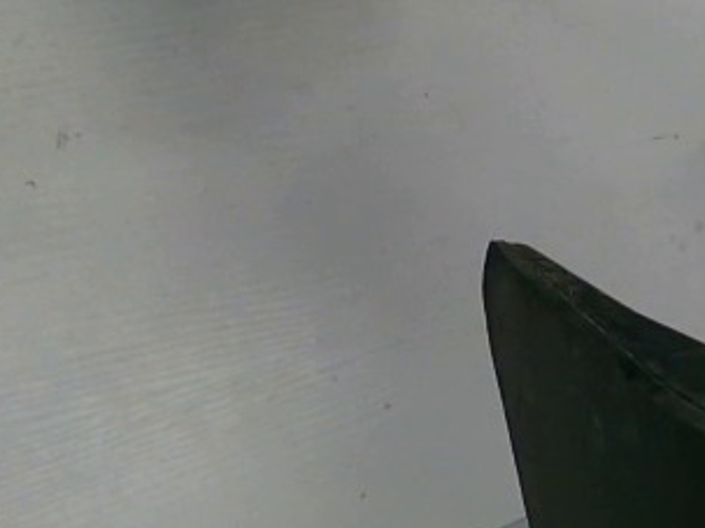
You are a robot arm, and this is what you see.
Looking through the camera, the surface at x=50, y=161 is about 327mm away.
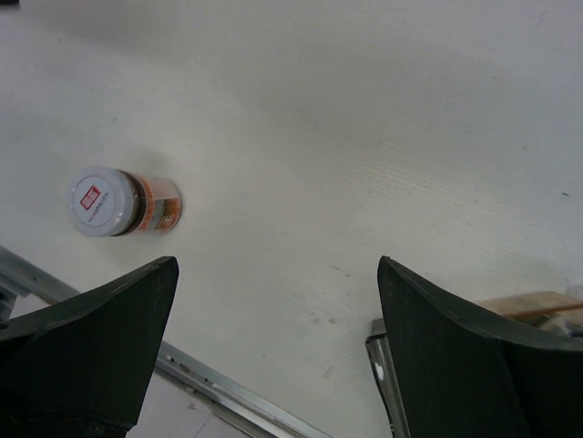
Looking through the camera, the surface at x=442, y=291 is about 106mm away.
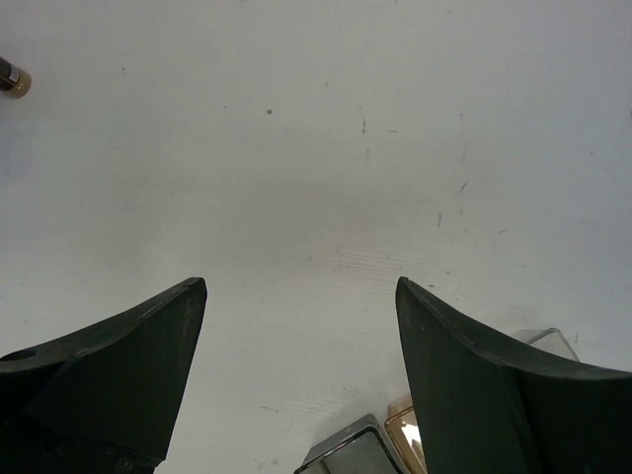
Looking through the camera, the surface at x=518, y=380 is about 61mm away.
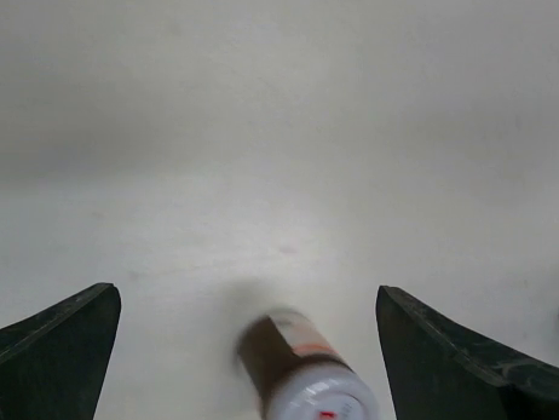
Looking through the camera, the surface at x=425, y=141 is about 343mm away.
